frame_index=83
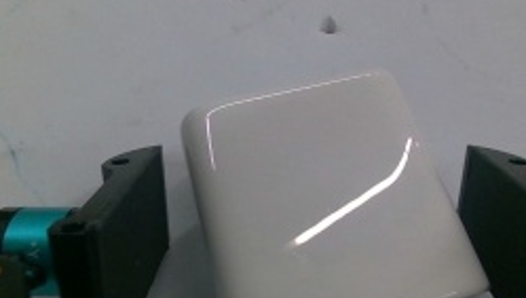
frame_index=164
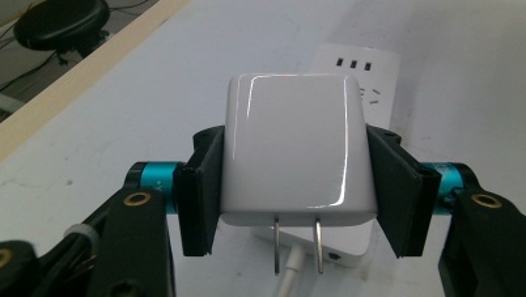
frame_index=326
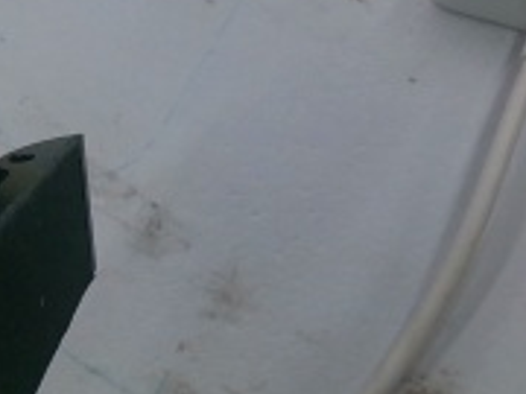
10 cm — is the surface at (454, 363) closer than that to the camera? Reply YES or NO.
NO
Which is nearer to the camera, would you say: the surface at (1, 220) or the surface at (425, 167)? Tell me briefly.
The surface at (1, 220), by the look of it.
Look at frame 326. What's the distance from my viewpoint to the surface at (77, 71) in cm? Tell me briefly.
Looks like 25.7 cm.
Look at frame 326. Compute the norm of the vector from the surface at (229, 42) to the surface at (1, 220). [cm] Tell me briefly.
Estimated: 18.1 cm.
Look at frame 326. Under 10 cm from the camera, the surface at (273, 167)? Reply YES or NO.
NO
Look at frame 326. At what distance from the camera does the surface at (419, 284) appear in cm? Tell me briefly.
Approximately 20.8 cm.
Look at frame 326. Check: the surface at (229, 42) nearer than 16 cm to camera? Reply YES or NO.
NO
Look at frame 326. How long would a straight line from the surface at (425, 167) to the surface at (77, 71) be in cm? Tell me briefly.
Best guess: 14.3 cm.
